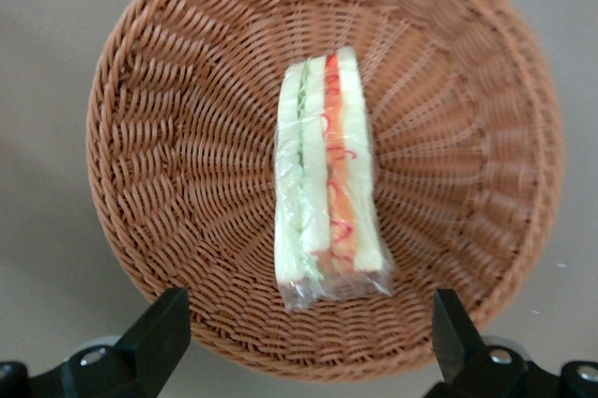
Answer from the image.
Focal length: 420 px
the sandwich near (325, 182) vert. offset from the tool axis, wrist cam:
1.4 inches up
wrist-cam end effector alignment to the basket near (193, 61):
3.6 inches left; 3.9 inches up
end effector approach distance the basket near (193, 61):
5.4 inches
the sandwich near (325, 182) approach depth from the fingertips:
1.8 inches
